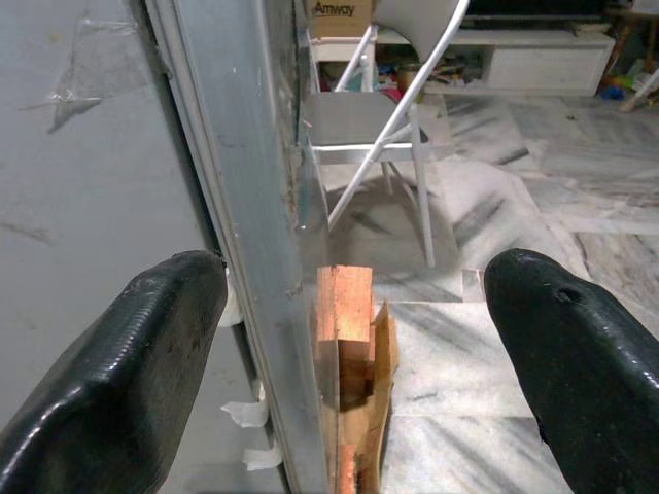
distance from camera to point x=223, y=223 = 0.190 meters.
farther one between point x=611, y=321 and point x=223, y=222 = Point x=223, y=222.
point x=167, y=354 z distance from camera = 0.069 meters.
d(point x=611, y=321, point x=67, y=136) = 0.184 meters.
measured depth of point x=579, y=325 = 0.067 meters.
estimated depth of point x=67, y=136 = 0.162 meters.
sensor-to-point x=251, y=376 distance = 0.280 meters.
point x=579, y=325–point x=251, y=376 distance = 0.244 meters.
